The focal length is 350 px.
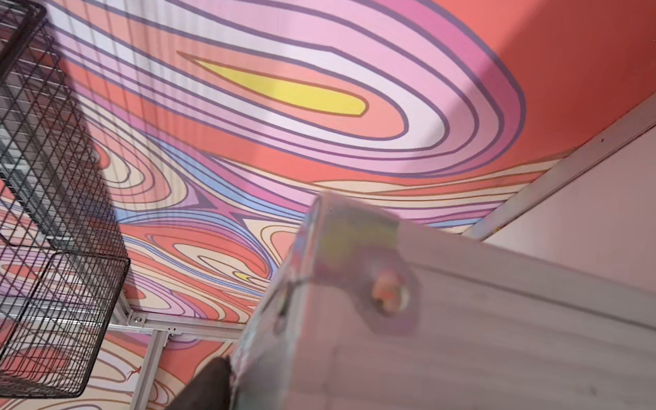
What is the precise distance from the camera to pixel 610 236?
0.238 metres

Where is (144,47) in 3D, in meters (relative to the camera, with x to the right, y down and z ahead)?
(-0.139, -0.114, 0.278)

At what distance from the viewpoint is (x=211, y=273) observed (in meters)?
0.668

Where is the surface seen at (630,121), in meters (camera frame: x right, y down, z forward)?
(0.235, -0.060, 0.243)

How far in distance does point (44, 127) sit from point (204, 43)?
17.2cm

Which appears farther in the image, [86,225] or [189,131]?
[86,225]

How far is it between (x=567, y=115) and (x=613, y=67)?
0.155 ft

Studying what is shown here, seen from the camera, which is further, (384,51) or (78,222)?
(78,222)

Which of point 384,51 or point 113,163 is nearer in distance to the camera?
point 384,51

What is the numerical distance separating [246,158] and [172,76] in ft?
0.345

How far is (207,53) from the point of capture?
27.4cm

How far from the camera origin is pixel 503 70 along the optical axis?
0.793 ft

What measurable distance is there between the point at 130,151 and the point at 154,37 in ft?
0.528

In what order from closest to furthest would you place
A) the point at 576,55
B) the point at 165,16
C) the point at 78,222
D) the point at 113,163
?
the point at 576,55, the point at 165,16, the point at 113,163, the point at 78,222

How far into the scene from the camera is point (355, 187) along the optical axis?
0.395 m

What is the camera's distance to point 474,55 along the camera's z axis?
237 millimetres

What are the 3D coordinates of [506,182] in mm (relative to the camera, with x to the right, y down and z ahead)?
(186, -22, 344)

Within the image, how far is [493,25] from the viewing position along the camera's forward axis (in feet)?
0.709

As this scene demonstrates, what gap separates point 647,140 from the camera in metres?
0.222

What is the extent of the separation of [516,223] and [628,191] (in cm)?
11.1

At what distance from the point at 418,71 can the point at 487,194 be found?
17.6 centimetres

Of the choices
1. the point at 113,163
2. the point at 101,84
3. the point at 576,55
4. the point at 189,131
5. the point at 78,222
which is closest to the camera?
the point at 576,55

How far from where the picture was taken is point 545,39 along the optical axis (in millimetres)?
216
